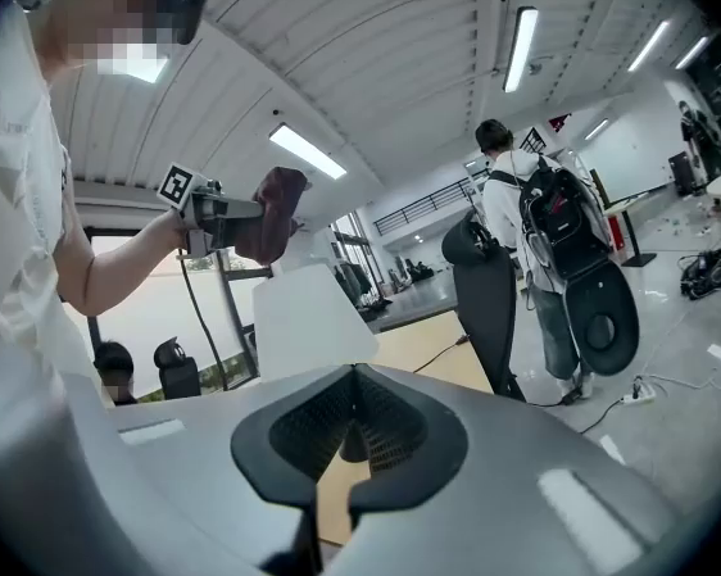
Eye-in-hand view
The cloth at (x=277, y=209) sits 0.26 meters from the camera.
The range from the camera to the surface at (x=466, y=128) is 2.48 meters.
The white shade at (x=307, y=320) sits 0.26 meters from the camera.
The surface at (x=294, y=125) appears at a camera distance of 1.58 meters.
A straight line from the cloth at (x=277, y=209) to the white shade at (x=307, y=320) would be 0.17 meters long.
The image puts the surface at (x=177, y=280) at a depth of 1.87 meters.
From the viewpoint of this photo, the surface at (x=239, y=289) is 2.65 meters away.
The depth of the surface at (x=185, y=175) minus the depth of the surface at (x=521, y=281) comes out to -2.18 meters.
